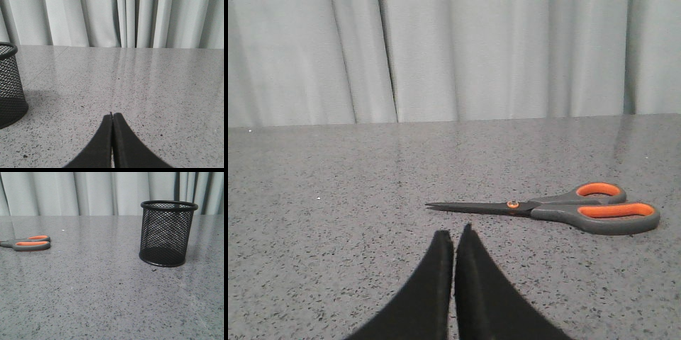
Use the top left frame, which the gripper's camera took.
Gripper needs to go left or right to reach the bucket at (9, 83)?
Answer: Measured against the claw, the bucket at (9, 83) lies left.
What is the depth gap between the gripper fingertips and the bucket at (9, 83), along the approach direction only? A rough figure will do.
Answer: For the fingertips to be even with the bucket at (9, 83), the arm must advance 4 inches.
